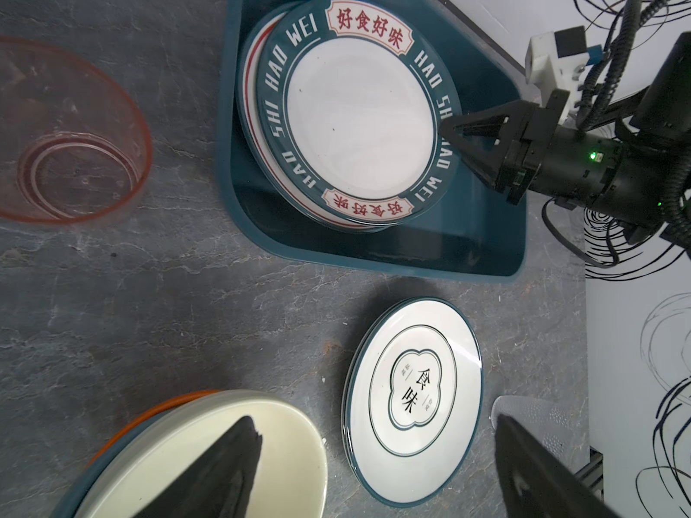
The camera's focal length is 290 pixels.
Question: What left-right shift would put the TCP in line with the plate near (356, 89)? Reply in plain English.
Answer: For the plate near (356, 89): 1.6 centimetres to the left.

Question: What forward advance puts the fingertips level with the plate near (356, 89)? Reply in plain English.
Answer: 25.5 centimetres forward.

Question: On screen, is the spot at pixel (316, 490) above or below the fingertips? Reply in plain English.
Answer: The spot at pixel (316, 490) appears below the fingertips in the image.

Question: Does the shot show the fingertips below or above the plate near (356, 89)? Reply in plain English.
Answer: The fingertips appear below the plate near (356, 89) in the shot.

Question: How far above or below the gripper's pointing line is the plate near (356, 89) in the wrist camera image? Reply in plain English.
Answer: Offset is 10.3 centimetres up.

